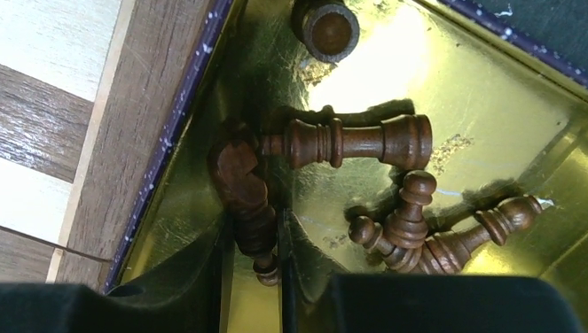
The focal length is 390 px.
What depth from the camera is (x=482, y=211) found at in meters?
0.150

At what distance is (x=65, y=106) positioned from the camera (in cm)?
10.6

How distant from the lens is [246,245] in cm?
13.6

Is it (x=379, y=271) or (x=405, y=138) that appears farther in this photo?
(x=379, y=271)

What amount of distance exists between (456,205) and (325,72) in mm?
77

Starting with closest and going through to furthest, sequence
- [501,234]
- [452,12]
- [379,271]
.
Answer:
[452,12], [501,234], [379,271]

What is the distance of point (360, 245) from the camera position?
0.164 meters

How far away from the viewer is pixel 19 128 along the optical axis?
10.8 centimetres

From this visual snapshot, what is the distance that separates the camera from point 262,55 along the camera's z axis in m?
0.120

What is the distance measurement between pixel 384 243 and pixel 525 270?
0.245ft

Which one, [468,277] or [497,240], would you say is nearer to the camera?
[468,277]

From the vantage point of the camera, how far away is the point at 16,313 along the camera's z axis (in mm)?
30

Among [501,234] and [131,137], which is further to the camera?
[501,234]

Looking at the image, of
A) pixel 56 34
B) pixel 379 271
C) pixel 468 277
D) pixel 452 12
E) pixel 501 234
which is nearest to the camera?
pixel 468 277

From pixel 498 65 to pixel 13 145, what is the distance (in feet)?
0.505

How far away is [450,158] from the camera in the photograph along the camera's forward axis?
0.145 m

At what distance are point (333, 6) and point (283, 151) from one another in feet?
0.163

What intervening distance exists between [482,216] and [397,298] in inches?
5.17

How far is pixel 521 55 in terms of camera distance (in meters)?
0.126

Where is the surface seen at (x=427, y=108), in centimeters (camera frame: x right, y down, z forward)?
(4.5, -2.0, 13.4)

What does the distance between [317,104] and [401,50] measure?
0.101 ft

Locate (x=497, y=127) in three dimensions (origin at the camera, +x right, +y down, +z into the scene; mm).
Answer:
(72, -14, 140)

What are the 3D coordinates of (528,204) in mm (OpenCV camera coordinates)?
(87, 14, 145)
